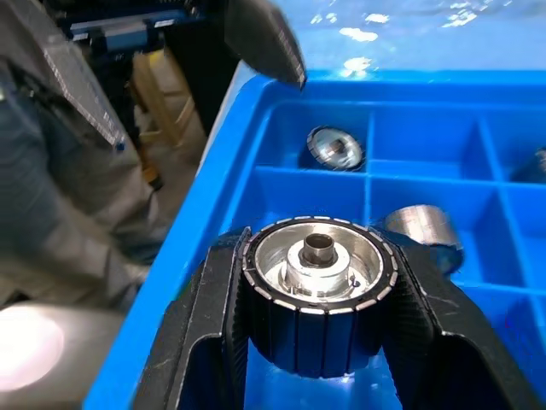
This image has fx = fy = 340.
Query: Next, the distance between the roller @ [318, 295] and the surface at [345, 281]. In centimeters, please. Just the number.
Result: 0.7
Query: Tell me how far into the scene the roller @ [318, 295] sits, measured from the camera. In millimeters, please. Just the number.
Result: 72
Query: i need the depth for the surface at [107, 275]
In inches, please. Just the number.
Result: 29.9
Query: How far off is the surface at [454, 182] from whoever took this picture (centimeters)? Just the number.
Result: 14.8
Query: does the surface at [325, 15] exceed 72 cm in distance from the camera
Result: No.
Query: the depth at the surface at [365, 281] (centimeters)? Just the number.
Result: 7.6
